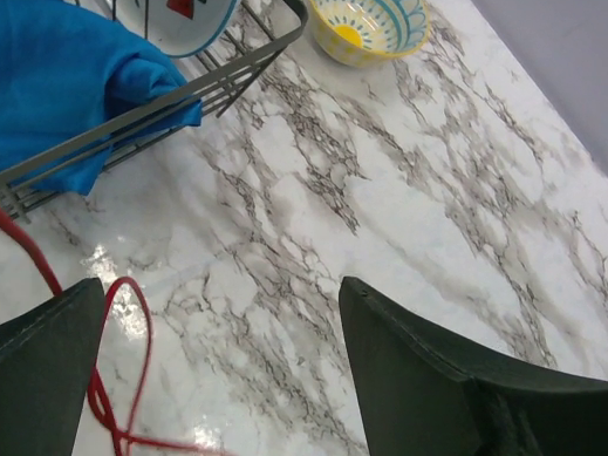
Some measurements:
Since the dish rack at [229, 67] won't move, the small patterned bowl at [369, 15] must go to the left in the image to meet it.
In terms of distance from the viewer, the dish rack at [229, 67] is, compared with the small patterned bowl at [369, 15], closer.
